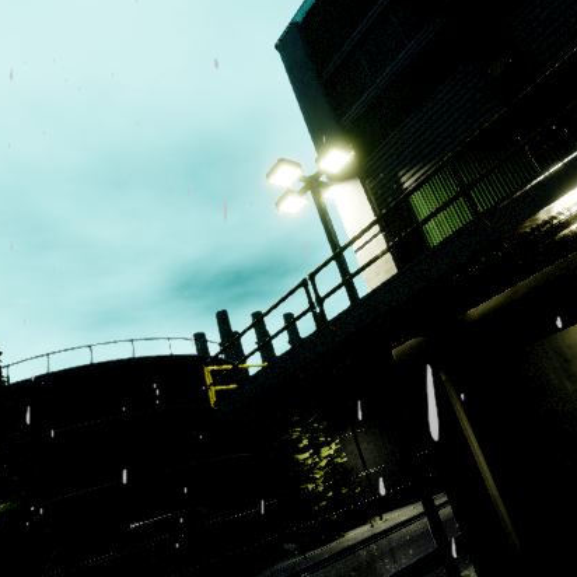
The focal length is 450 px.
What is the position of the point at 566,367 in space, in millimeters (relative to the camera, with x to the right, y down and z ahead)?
(4577, 1290, 7000)

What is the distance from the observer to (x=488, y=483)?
7.76 metres

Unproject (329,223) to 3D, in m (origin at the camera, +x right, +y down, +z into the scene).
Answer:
(1.07, -1.60, 10.91)

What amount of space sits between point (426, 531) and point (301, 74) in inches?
759

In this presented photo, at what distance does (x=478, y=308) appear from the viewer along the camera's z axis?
325 inches

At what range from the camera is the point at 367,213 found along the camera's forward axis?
1037 centimetres

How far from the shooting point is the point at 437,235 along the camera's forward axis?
29.7 ft

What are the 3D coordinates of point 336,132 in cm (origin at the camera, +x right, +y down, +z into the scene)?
(129, -400, 1136)

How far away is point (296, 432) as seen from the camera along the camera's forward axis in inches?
1219

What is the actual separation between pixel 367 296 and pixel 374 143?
217 inches

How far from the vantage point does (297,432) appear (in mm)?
30982

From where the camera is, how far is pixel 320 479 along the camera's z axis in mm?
29944

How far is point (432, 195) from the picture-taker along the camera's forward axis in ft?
30.3

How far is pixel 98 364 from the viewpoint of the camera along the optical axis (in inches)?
975
